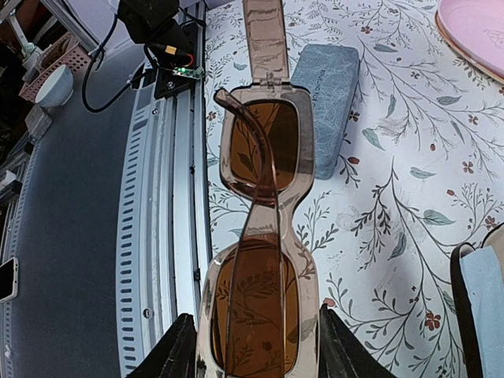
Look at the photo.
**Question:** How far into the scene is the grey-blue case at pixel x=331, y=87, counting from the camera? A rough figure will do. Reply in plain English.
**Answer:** Around 0.25 m.

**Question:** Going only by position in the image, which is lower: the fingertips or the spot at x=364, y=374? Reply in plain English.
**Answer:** In the image, the spot at x=364, y=374 appears lower than the fingertips.

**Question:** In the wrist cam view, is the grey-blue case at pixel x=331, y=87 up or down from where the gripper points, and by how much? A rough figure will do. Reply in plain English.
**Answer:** Target offset 0.07 m up.

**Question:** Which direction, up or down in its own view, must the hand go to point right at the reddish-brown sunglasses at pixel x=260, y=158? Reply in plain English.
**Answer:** Shift up.

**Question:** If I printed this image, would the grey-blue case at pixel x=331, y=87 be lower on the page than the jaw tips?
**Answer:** No.

